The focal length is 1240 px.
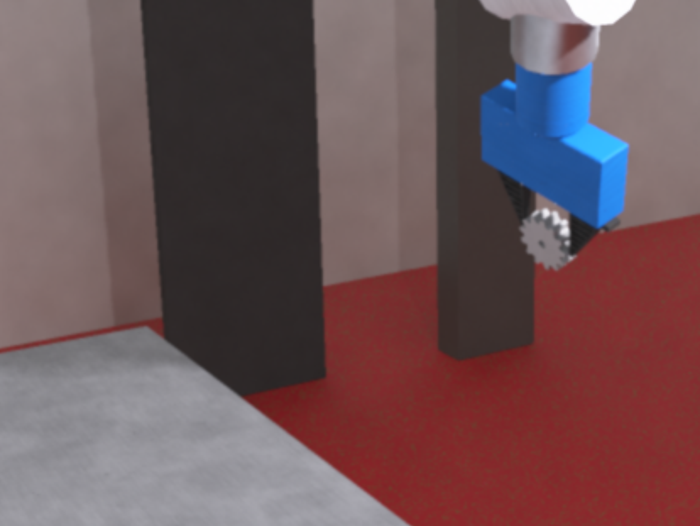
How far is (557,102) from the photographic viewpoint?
34.70 inches

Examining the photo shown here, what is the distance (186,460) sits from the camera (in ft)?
3.364

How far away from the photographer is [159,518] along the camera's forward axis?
927mm

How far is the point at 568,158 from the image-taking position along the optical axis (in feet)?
2.977
